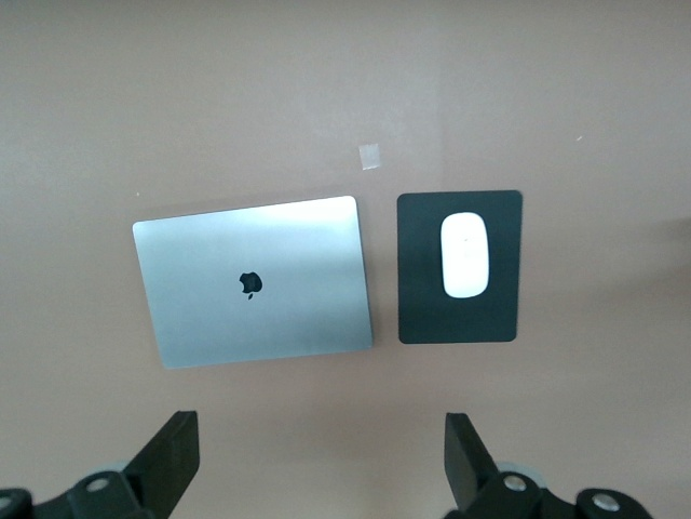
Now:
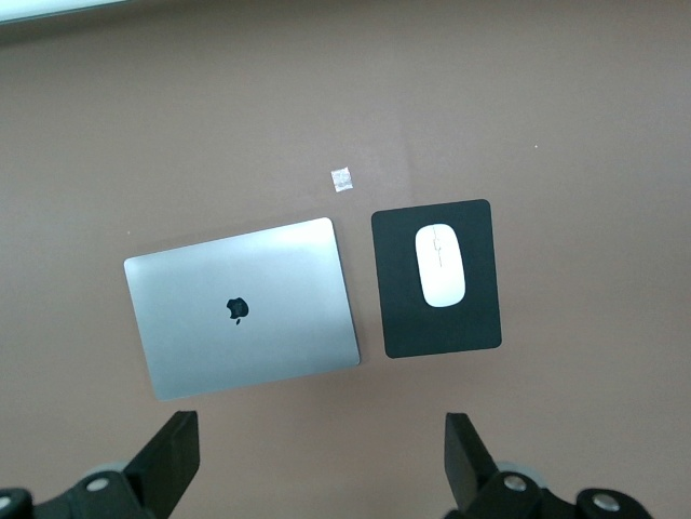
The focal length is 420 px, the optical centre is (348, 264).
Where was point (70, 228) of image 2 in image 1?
[75, 185]
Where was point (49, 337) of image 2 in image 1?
[52, 297]
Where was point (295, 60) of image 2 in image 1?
[329, 17]
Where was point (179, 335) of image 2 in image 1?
[189, 306]
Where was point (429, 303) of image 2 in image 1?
[448, 293]
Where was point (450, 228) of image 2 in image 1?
[479, 218]
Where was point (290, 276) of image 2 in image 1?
[308, 254]
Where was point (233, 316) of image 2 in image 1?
[246, 290]
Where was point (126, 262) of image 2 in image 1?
[135, 225]
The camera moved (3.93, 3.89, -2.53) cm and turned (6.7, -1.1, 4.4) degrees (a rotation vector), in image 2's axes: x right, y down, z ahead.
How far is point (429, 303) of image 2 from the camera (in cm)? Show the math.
In image 1: (448, 293)
Lens distortion: small
With the camera's turn undone = (448, 293) rotated by (-6.7, 1.1, -4.4) degrees = (462, 335)
Shift in x = 462 − 429 = 33 px
Pixels from centre = 462 − 348 = 114 px
Depth = (focal length × move right − pixels from centre × move ahead) / shift = (420 × 3.93 − 114 × (-2.53)) / 33 = (1650.6 − (-288.42)) / 33 = 1939.02 / 33 = 58.8 cm
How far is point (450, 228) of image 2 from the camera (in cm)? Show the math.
In image 1: (479, 218)
Lens distortion: small
With the camera's turn undone = (479, 218) rotated by (-6.7, 1.1, -4.4) degrees = (485, 257)
Shift in x = 485 − 450 = 35 px
Pixels from centre = 485 − 348 = 137 px
Depth = (focal length × move right − pixels from centre × move ahead) / shift = (420 × 3.93 − 137 × (-2.53)) / 35 = (1650.6 − (-346.61)) / 35 = 1997.21 / 35 = 57.1 cm
